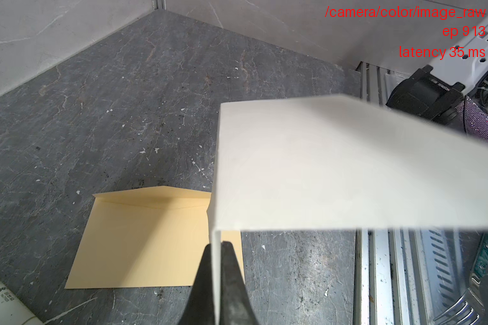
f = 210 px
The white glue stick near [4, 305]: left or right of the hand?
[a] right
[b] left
b
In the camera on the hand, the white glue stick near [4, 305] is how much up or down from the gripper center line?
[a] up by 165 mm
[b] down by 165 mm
b
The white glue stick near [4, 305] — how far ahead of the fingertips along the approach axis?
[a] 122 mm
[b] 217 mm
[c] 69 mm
c
